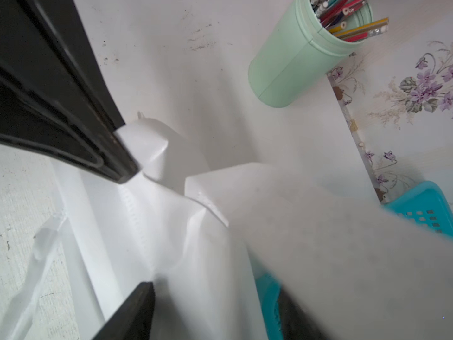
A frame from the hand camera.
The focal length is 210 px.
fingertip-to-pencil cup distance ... 29.6 cm
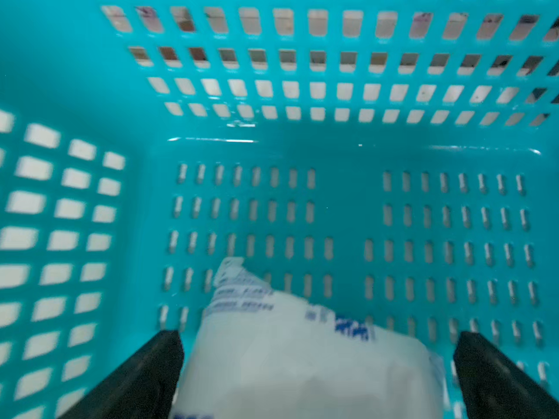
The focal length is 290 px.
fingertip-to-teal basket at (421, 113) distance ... 9.6 cm
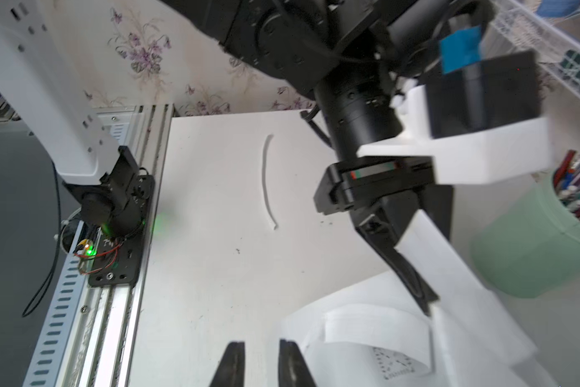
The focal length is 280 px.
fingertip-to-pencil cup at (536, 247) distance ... 42.5 cm
